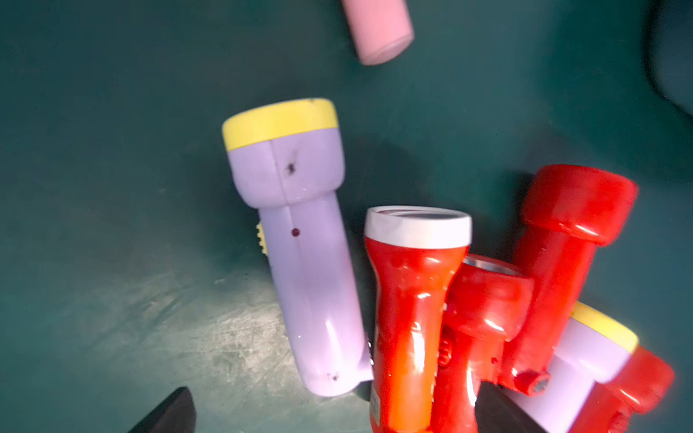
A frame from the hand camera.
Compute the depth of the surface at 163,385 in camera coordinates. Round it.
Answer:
approx. 14 centimetres
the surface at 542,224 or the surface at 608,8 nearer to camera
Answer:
the surface at 542,224
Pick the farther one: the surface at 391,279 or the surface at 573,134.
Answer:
the surface at 573,134
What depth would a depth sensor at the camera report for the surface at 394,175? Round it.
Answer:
approx. 16 centimetres
